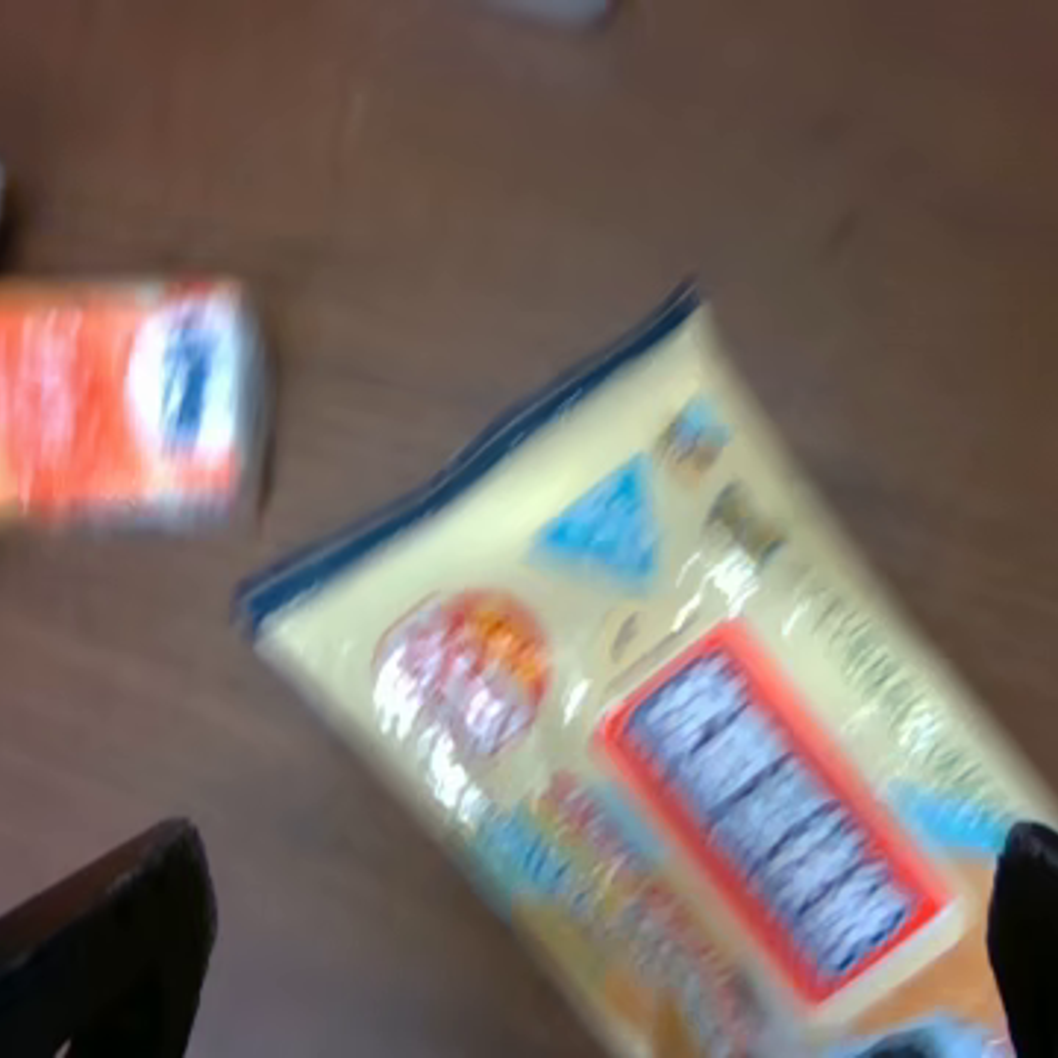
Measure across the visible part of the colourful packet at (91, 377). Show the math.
Real size ≈ 5.4 cm
Edges: (91, 286), (91, 518)
Size in pixels = 518 - 286 = 232 px
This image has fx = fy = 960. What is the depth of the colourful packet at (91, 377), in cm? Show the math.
Depth = focal length * real size / size in pixels = 960 * 5.4 / 232 = 22.3 cm
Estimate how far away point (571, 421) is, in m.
0.246
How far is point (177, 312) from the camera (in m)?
0.224
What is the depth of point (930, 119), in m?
0.280
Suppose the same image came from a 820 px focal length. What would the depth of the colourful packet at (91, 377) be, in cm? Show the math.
Depth = focal length * real size / size in pixels = 820 * 5.4 / 232 = 19.1 cm
